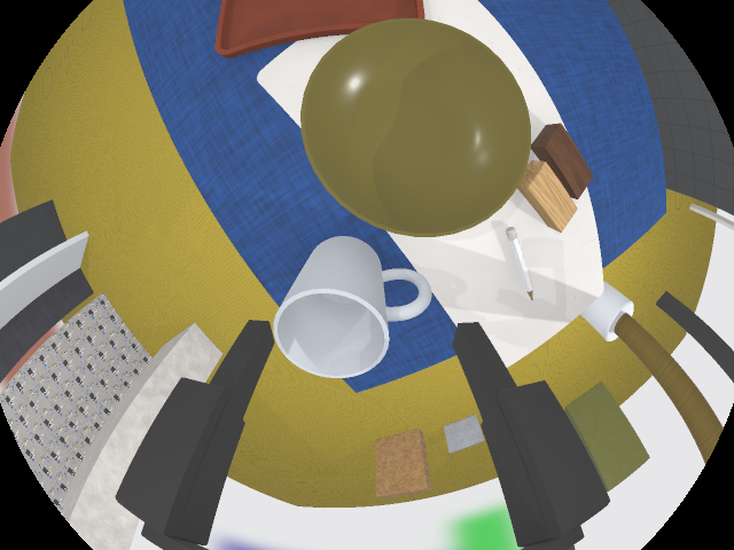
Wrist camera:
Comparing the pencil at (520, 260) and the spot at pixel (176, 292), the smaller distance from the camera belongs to the pencil at (520, 260).
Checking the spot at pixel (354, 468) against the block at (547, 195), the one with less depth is the block at (547, 195).
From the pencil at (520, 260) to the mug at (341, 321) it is 19.9 cm.
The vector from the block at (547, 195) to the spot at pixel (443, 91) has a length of 13.7 cm.
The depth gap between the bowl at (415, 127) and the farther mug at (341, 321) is 4.7 cm.
